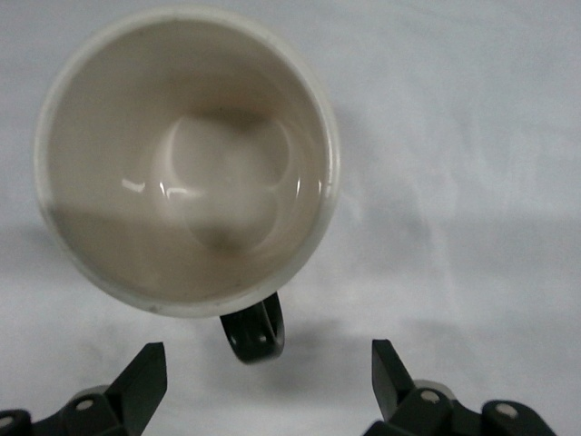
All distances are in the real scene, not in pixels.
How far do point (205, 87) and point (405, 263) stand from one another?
0.133 metres

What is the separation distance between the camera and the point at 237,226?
0.182 meters

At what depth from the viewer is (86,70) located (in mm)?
112

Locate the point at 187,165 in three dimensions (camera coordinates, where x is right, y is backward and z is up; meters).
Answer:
(-0.053, -0.178, 0.027)

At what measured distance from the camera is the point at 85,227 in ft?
0.396

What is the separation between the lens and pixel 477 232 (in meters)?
0.188

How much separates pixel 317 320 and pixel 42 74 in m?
0.202

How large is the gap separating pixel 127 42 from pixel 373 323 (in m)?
0.169

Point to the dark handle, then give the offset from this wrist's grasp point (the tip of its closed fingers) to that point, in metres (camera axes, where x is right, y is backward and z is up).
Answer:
(254, 331), offset (-0.003, 0.038, 0.020)

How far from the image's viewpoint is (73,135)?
11.9 cm

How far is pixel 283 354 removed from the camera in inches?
7.58

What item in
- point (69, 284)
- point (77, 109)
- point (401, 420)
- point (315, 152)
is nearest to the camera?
point (401, 420)

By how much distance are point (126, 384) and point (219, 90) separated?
0.122 m

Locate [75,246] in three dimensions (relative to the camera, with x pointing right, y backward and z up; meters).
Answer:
(-0.071, -0.114, -0.009)

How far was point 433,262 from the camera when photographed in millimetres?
189

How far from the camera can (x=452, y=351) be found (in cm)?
18.9

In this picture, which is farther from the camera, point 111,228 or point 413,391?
point 111,228

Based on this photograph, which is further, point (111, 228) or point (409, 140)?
point (409, 140)
